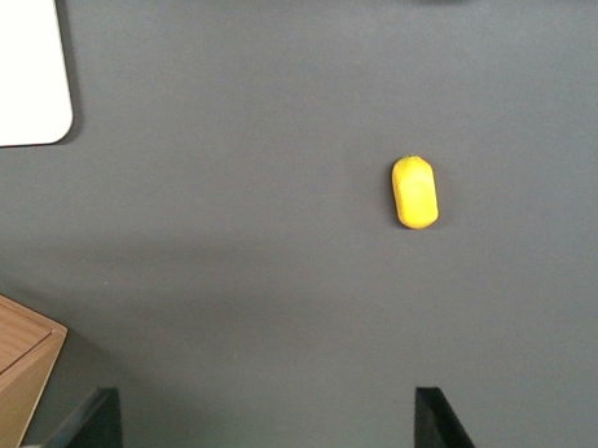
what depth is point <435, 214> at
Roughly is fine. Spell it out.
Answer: Twenty-two inches.
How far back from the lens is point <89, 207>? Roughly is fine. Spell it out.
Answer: Twenty-four inches.
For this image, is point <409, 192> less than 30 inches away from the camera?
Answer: Yes.
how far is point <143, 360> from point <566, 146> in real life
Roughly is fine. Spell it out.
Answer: Twenty-three inches.
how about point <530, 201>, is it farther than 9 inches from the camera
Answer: Yes.
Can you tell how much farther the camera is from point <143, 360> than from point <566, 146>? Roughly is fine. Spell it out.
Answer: Three inches.
